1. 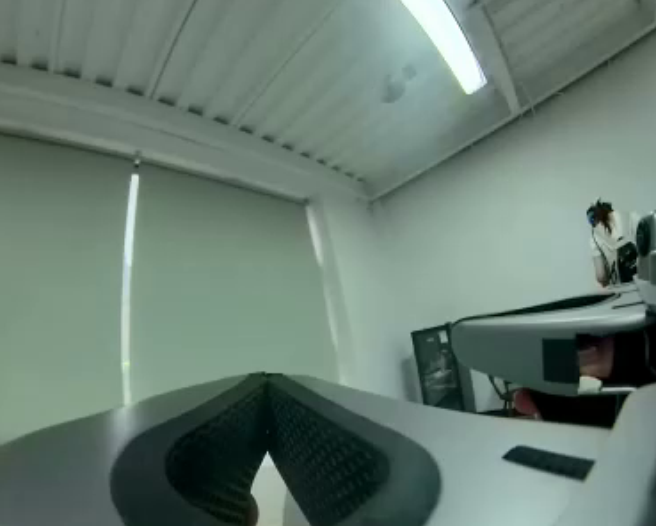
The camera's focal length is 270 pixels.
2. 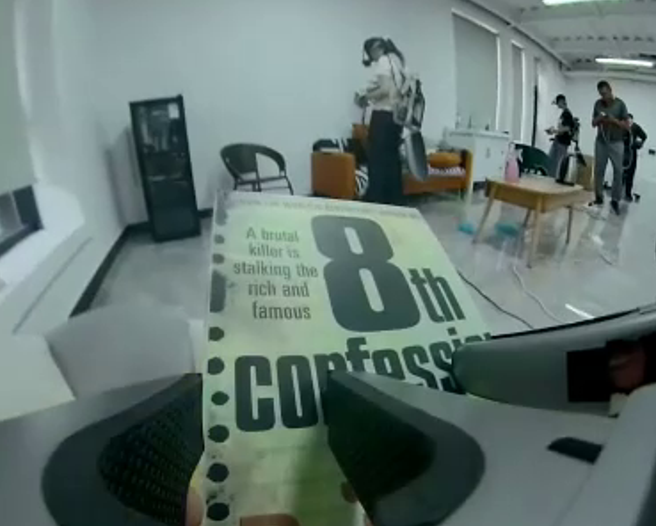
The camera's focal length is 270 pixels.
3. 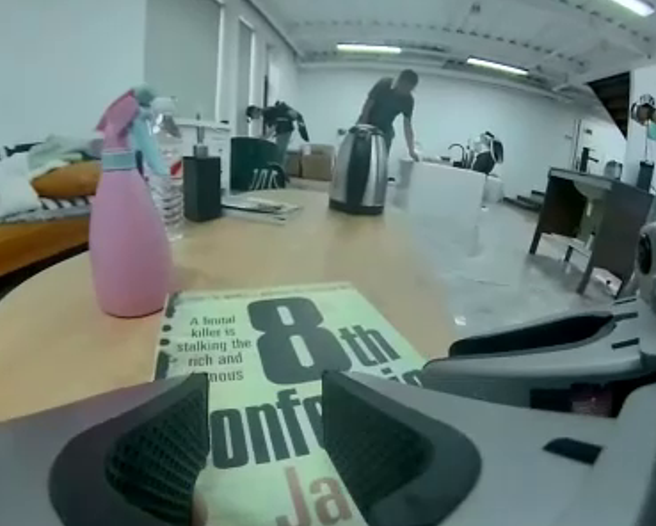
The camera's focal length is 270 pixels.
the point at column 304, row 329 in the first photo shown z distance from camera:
2.29 metres
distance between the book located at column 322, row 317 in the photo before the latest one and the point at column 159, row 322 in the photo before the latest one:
0.45 metres
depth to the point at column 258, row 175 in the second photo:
2.24 metres
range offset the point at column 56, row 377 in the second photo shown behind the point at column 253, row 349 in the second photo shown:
0.15 metres
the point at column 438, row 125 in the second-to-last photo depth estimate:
3.42 metres
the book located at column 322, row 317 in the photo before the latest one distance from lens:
0.13 metres
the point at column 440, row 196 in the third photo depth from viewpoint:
2.77 metres
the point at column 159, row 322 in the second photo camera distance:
0.44 metres
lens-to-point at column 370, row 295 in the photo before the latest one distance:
0.15 metres
